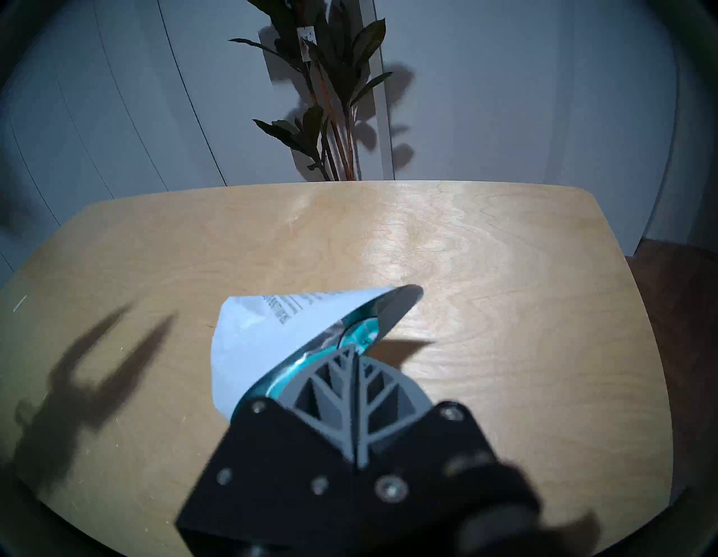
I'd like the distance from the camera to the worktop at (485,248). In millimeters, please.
227 millimeters.

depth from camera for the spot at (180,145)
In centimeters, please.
164.1 centimeters.

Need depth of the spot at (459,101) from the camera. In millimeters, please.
1166 millimeters.

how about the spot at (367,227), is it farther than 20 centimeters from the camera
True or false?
True.

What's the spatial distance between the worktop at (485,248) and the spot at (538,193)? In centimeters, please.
11.8 centimeters.

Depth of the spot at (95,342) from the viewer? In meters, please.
0.230 meters.

